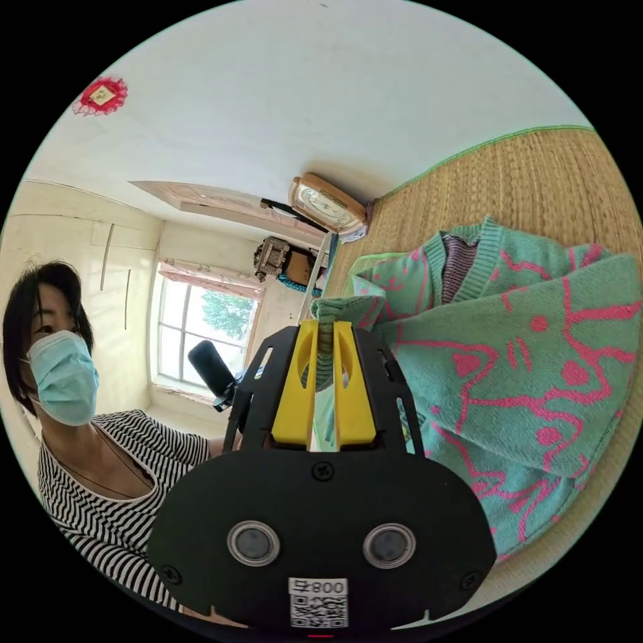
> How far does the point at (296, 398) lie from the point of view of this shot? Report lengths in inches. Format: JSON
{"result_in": 3}
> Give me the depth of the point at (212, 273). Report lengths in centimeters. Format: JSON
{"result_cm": 247}
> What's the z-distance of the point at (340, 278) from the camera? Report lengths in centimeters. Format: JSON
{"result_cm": 82}
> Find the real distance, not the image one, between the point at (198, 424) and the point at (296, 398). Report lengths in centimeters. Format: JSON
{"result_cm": 449}
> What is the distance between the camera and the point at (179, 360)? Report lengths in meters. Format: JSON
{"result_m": 3.08}
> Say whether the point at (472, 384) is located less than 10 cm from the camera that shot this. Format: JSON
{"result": false}
